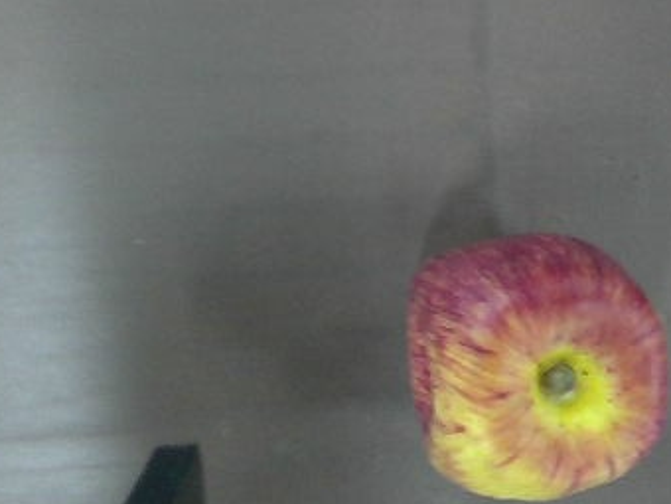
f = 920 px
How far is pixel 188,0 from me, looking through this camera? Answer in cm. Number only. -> 25.8
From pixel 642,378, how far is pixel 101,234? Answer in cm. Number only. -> 15.4
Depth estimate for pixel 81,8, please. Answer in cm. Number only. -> 25.9
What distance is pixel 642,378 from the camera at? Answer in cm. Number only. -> 21.8
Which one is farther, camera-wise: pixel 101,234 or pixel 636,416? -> pixel 101,234
